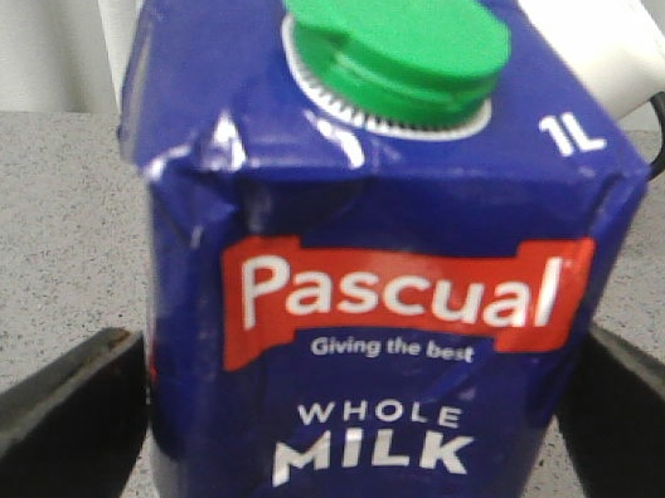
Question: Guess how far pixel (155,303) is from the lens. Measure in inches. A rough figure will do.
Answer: 4 inches

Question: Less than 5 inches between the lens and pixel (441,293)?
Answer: yep

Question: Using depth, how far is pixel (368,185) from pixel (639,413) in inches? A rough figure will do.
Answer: 2 inches

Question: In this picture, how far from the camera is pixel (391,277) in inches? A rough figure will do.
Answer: 3 inches

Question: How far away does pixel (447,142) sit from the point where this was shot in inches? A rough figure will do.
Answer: 3 inches

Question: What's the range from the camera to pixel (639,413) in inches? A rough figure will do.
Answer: 3 inches

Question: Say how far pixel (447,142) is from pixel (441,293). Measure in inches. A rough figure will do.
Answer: 1 inch

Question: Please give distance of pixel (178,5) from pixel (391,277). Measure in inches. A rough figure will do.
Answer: 2 inches

